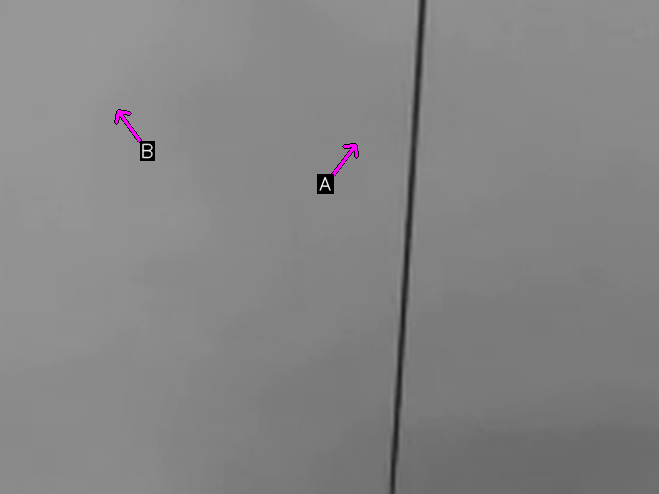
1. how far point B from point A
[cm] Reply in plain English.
It comes to 10.8cm.
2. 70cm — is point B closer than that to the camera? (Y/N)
Y
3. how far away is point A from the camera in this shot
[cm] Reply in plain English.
About 50.9cm.
